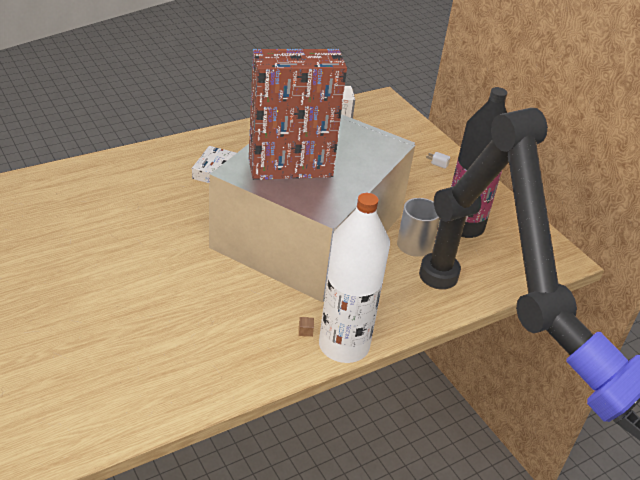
1. Measured side to side, is the bottle located at <354, 283> larger than 0.1 m? (Y/N)
N.
2. which is deeper the charger located at <439, 159> or the mug located at <417, 230>
charger
